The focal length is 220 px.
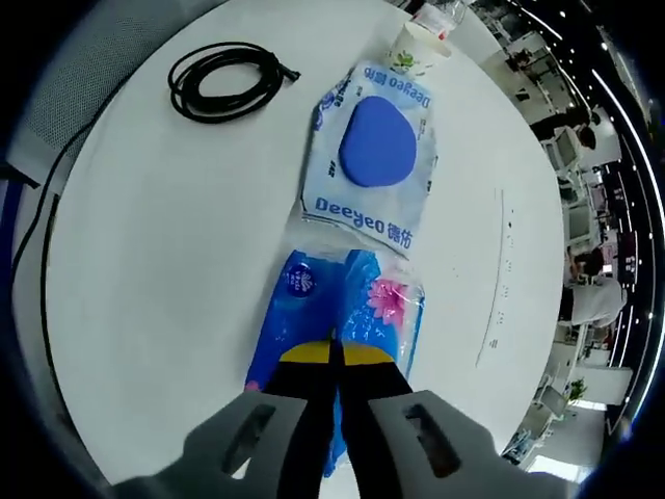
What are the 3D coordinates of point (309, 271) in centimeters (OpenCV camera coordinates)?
(-1.7, 1.6, 13.2)

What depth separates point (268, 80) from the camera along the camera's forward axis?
0.516 ft

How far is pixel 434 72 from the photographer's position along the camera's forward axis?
27.2cm

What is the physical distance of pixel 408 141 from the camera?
0.661ft

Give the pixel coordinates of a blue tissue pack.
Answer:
(338, 317)

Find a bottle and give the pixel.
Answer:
(442, 12)

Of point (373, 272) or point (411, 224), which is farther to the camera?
point (411, 224)

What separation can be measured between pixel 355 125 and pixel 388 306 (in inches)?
6.38

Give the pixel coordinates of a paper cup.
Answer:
(418, 47)

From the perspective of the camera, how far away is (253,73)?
0.535 feet

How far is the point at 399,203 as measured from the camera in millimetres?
192

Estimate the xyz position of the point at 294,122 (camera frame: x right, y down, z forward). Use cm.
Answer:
(-3.8, -11.2, 17.5)

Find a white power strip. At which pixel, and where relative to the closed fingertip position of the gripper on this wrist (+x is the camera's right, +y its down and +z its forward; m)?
(501, 281), offset (0.242, 0.000, 0.138)

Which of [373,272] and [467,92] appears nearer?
[373,272]

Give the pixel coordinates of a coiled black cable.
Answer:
(224, 80)

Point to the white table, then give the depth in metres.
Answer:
(166, 229), 0.132 metres

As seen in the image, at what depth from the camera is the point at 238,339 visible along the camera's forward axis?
0.144m

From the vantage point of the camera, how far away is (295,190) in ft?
0.560

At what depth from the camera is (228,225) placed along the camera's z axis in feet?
0.493

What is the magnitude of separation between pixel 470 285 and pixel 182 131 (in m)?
0.350

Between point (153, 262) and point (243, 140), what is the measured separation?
12.4cm

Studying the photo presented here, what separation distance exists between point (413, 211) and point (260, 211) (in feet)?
0.441

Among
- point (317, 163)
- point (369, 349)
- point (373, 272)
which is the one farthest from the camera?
point (317, 163)
